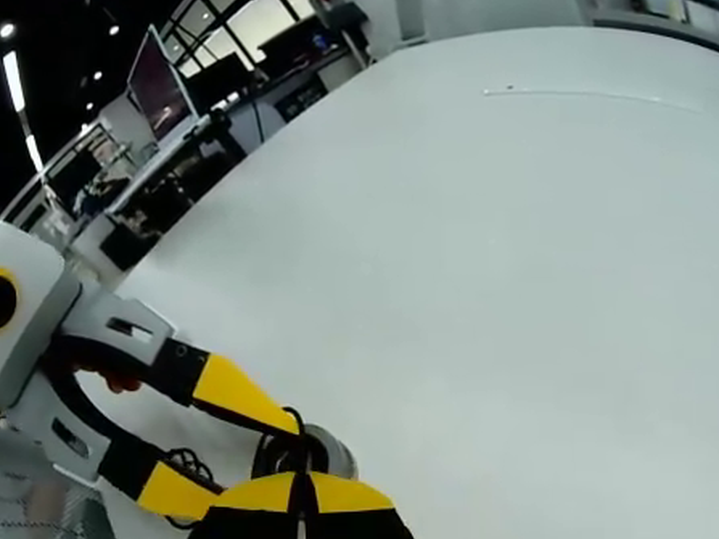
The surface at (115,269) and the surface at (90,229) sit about 511mm from each other.
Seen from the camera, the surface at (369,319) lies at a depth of 188mm.
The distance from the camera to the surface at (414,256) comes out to 210mm.
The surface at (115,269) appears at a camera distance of 2849mm.
